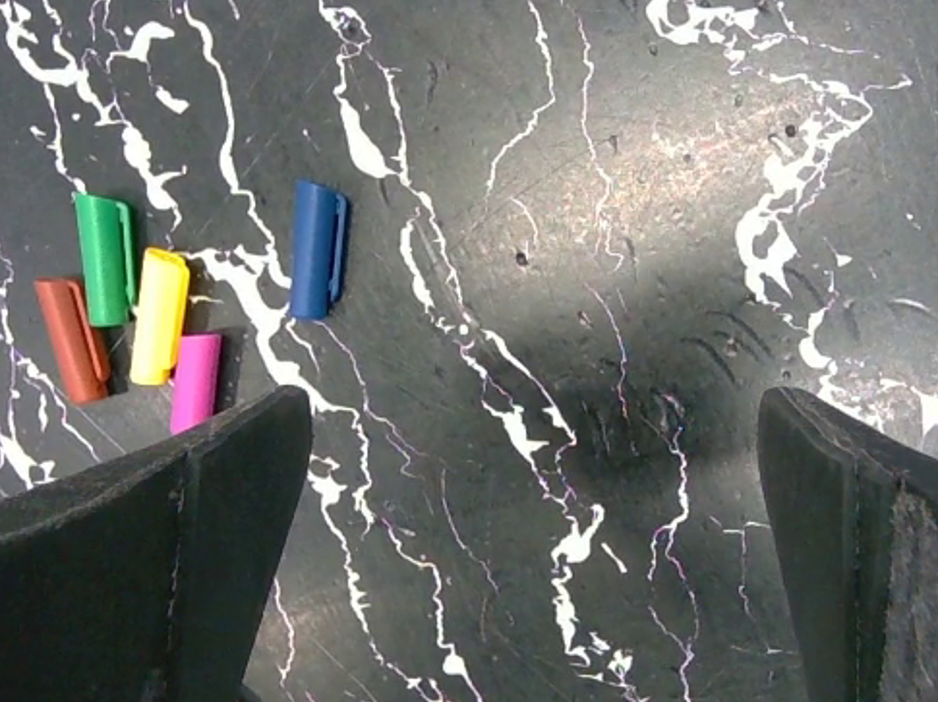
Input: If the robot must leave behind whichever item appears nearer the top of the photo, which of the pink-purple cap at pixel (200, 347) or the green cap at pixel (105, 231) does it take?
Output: the pink-purple cap
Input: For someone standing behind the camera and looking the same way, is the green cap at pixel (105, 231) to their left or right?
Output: left
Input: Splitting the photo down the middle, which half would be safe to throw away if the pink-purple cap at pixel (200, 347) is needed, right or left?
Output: right
